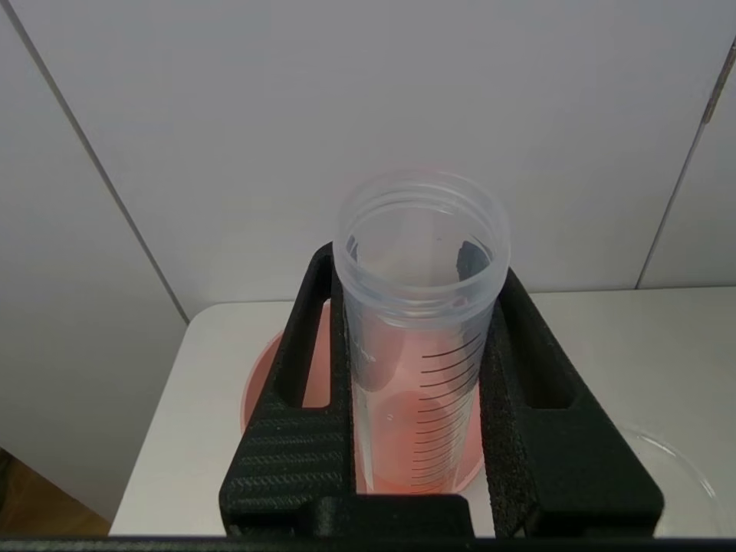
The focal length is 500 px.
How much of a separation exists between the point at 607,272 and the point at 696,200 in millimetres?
84

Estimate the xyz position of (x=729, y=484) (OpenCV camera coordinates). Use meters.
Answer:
(0.221, 0.127, 0.302)

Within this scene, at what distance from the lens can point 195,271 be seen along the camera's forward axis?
0.419m

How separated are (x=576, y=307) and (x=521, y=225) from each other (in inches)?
3.63

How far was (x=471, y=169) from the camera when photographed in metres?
0.337

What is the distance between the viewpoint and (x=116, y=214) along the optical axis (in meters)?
0.372

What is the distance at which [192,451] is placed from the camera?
357mm

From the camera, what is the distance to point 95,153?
33.2 centimetres

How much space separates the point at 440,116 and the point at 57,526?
126.0 centimetres

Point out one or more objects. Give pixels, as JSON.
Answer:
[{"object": "pink bowl", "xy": [261, 375]}]

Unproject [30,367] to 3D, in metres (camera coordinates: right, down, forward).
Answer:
(-0.377, 0.102, 0.545)

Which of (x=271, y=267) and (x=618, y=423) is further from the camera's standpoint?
(x=271, y=267)

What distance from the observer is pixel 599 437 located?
7.2 cm

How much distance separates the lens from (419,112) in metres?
0.308

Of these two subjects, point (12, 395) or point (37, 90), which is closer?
point (37, 90)

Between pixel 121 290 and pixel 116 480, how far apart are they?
52.9 centimetres

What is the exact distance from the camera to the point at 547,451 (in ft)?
0.230

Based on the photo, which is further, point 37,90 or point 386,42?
point 37,90
